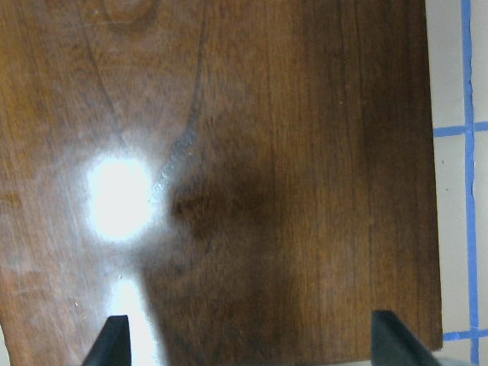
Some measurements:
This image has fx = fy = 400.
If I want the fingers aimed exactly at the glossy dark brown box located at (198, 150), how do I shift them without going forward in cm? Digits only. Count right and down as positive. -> -2.3, -6.7
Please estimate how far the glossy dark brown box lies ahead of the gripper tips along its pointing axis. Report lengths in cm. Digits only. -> 6.3
